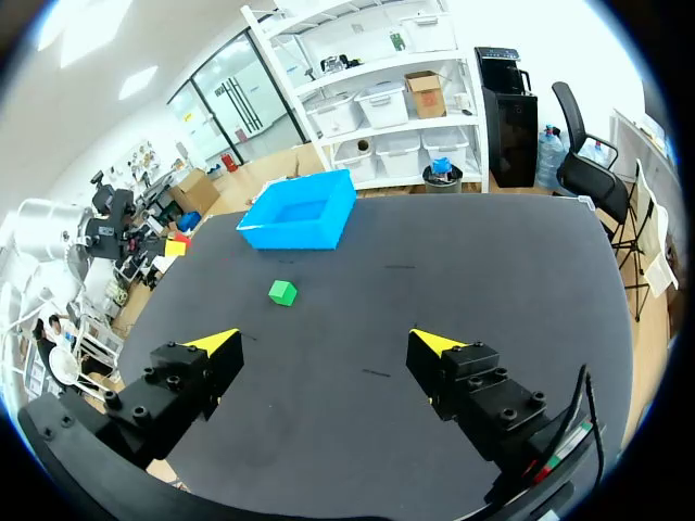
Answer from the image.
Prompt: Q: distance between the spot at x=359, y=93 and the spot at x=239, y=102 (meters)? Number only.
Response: 3.072

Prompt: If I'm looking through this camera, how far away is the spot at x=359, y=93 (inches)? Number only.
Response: 47.7

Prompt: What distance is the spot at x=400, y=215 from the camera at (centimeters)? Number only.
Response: 41.2

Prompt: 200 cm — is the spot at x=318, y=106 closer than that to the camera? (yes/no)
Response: yes

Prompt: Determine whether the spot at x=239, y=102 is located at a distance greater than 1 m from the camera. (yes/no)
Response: yes

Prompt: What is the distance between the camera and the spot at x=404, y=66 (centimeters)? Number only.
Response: 118.2

